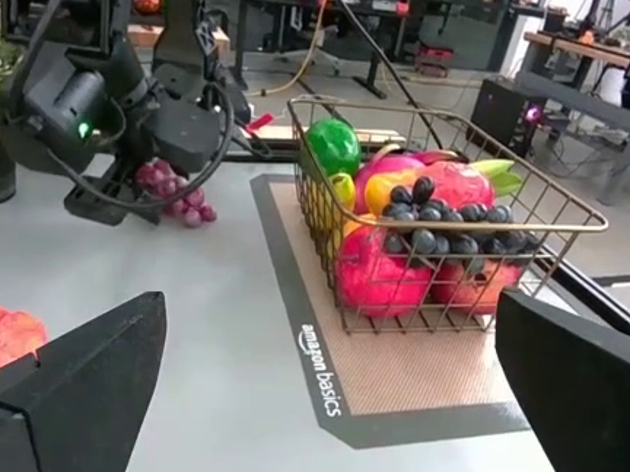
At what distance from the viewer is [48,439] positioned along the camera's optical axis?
62mm

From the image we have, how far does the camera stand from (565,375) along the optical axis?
0.084 meters

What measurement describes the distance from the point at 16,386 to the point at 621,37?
4180 millimetres

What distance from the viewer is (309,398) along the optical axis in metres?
0.337

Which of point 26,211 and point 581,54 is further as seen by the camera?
point 581,54

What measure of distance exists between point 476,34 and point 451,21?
30.2 cm

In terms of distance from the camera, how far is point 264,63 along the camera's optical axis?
182.48 inches

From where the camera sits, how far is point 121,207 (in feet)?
1.258

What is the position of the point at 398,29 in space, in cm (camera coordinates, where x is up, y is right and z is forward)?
(206.8, 83.5, 478.4)

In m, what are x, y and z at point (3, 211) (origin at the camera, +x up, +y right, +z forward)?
(0.025, -0.323, 0.476)

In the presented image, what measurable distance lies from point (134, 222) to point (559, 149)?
3.715m

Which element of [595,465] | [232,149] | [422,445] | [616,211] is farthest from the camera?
[616,211]

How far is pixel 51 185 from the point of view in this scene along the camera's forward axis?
21.02 inches

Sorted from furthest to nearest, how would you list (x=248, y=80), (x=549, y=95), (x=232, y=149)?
(x=248, y=80) → (x=549, y=95) → (x=232, y=149)

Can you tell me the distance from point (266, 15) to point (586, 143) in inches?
115.78

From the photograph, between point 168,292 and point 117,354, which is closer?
point 117,354

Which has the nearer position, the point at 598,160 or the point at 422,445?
the point at 422,445

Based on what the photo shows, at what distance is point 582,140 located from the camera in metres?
3.404

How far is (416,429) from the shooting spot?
12.98 inches

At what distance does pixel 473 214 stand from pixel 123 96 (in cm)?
29.6

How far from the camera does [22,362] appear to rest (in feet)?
0.229

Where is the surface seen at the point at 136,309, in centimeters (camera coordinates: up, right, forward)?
(-1.5, -3.5, 9.2)

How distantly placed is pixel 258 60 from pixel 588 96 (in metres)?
2.889
